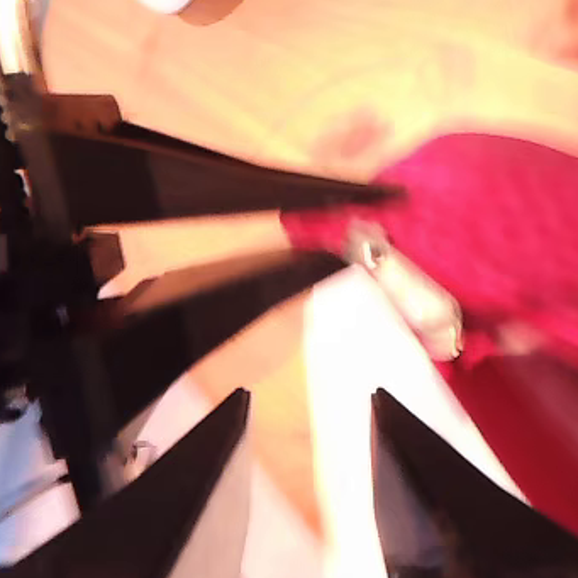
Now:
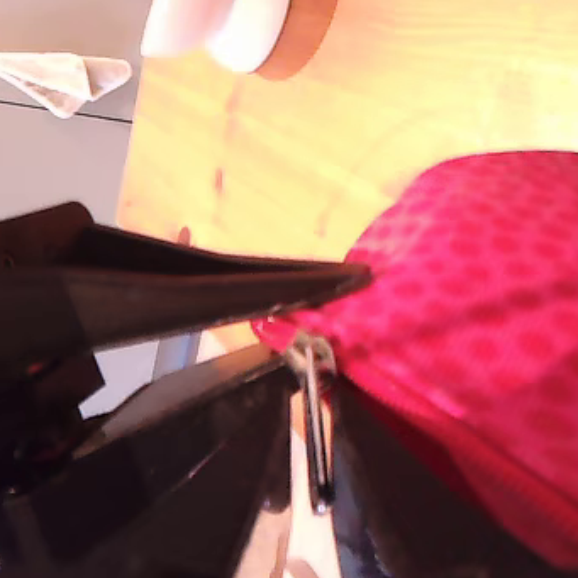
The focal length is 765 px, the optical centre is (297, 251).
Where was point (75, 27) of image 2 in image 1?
out of view
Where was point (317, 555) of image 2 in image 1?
hidden
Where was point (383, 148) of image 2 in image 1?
[305, 105]
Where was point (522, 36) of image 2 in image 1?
[452, 8]
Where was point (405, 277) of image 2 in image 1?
moved
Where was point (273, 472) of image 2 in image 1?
on the gripper
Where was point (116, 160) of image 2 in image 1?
hidden
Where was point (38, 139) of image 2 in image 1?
out of view
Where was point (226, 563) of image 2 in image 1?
on the gripper
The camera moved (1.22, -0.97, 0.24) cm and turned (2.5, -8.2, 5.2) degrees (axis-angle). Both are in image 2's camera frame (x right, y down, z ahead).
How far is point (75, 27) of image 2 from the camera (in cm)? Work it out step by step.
Same point in image 1: out of view, so can't triangulate
Depth ~ 216.8 cm
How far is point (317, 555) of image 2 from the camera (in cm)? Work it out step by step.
Same point in image 1: hidden, so can't triangulate
Depth ~ 51.8 cm
